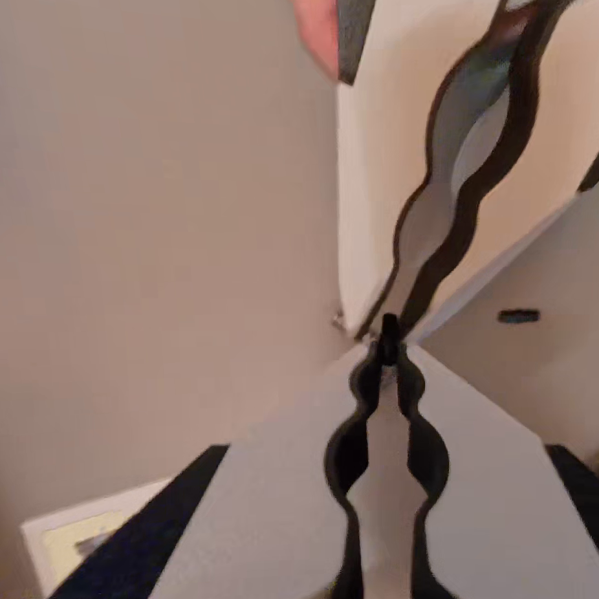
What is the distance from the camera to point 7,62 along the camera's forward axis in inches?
10.34

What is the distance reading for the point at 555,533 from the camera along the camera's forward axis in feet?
0.22

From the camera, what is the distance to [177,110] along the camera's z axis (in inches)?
9.75

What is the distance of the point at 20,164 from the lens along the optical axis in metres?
0.26

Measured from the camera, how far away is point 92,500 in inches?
9.00

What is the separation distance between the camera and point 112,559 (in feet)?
0.24

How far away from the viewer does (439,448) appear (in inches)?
3.56

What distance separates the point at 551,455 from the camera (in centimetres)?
8.4
